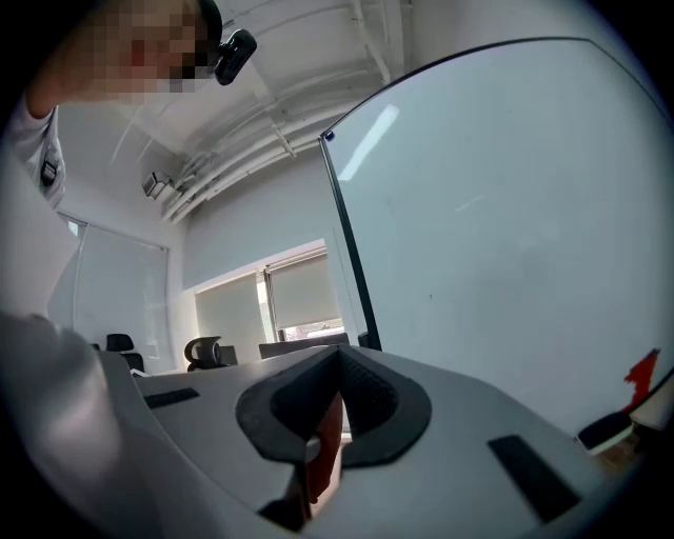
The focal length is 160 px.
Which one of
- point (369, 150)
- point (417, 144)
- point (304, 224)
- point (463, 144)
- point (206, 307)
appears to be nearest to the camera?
point (463, 144)

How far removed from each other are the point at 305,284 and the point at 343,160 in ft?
4.115

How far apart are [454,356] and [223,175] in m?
2.316

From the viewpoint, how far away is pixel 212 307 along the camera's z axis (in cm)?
172.1

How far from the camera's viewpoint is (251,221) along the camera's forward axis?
1571 millimetres

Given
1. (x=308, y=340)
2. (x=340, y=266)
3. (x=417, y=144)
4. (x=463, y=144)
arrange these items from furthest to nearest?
1. (x=340, y=266)
2. (x=308, y=340)
3. (x=417, y=144)
4. (x=463, y=144)

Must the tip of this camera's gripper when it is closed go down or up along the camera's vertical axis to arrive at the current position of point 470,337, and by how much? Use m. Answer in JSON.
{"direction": "down", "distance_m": 0.052}

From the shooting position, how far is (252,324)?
1.556 m

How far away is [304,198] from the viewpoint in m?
1.456

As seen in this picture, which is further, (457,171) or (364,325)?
(364,325)

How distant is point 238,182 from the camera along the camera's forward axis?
5.794ft

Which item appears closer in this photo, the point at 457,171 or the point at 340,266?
the point at 457,171

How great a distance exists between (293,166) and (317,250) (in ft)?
3.339

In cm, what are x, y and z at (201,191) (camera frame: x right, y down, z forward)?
(-173.1, -97.5, 152.5)

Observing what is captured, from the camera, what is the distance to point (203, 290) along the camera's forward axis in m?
1.780

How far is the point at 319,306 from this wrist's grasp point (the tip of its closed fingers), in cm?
135.9

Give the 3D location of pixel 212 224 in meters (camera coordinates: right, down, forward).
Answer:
(-1.682, -0.577, 1.754)

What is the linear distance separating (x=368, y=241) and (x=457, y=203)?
17.1 cm

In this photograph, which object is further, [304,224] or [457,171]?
[304,224]

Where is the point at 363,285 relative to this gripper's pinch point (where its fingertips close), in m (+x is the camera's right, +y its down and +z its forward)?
(0.056, -0.019, 0.198)

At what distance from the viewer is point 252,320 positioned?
1561 mm

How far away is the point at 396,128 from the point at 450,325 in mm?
401

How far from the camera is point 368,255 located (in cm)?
30.4

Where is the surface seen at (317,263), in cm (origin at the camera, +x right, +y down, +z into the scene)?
(-20.0, -4.1, 149.1)

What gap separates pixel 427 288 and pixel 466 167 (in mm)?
217

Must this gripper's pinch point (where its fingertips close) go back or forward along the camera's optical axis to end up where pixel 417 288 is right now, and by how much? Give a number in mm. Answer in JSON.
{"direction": "forward", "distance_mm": 139}

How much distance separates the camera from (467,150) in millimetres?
192
